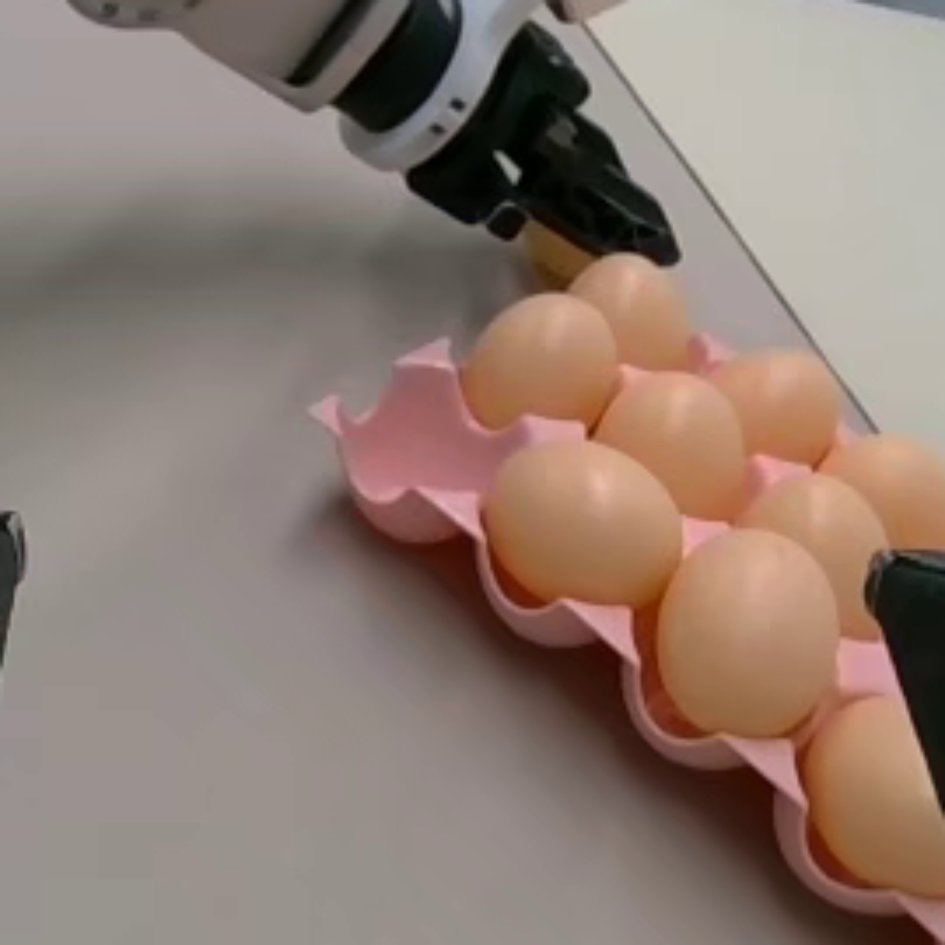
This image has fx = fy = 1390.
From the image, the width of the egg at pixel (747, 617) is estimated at 3.9 centimeters.
